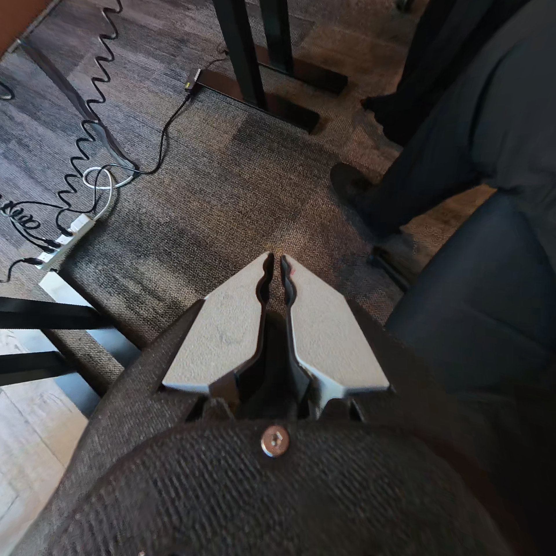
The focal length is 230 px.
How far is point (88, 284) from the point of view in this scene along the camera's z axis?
2.925 feet

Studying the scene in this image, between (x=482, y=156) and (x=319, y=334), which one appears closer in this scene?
(x=319, y=334)

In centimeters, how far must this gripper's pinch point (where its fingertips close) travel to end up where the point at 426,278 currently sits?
25.3

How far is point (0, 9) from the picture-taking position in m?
0.167

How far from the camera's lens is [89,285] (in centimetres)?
88.9

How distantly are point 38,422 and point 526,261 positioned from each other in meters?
1.325

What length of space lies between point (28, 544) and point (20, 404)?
1.243m

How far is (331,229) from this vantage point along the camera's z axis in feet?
2.591

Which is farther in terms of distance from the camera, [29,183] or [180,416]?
[29,183]

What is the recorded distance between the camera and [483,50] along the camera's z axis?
0.821 feet

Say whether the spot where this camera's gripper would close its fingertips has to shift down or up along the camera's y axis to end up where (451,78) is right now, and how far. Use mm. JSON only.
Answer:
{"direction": "up", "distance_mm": 452}

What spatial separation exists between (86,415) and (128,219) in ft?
2.287

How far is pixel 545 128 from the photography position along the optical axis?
0.681 ft

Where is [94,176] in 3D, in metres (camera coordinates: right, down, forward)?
(-0.790, -0.439, 1.007)

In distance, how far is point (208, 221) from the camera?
870 mm

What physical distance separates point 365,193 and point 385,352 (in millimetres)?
706

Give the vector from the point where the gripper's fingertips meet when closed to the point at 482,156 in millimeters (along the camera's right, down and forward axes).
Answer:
(252, -135, 135)

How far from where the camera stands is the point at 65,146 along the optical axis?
42.30 inches

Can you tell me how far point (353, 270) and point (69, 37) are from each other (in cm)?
191.4

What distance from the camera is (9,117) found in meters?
1.183

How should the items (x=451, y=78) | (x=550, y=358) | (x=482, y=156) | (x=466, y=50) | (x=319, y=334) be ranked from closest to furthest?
1. (x=319, y=334)
2. (x=550, y=358)
3. (x=482, y=156)
4. (x=466, y=50)
5. (x=451, y=78)

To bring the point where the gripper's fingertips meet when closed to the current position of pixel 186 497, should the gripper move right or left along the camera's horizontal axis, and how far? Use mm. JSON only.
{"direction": "left", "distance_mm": 16}

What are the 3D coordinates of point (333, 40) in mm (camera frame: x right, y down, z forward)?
(227, -974, 957)

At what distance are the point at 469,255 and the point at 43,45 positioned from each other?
2.185 m

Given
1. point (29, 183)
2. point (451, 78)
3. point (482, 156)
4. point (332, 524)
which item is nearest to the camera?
point (332, 524)

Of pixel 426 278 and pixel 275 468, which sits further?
pixel 426 278

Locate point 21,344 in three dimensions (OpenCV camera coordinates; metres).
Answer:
(-0.954, 0.249, 0.869)
